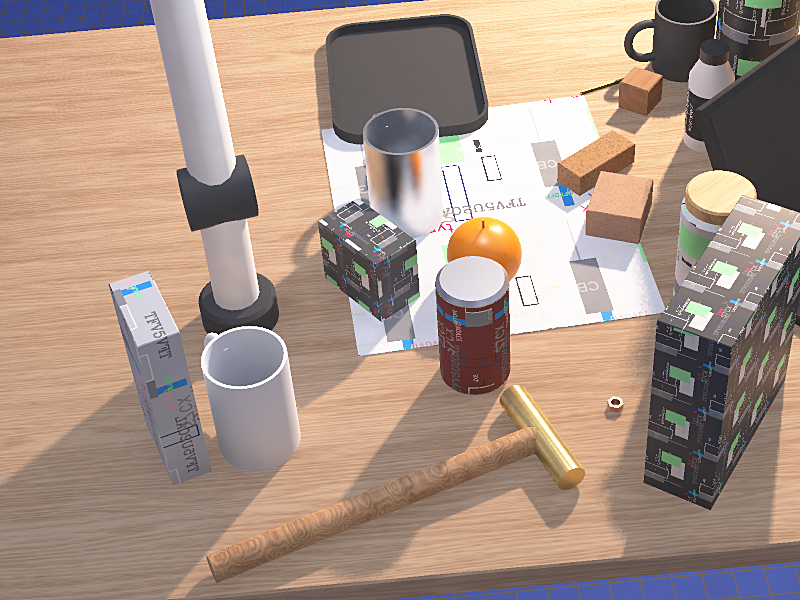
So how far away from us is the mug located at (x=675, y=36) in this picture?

~5.5 feet

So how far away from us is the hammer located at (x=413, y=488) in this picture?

~4.3 feet

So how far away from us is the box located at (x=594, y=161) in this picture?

~5.2 feet

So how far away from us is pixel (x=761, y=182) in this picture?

~4.7 feet

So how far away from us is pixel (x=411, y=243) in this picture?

~4.7 feet

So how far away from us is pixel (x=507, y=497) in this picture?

~4.3 feet

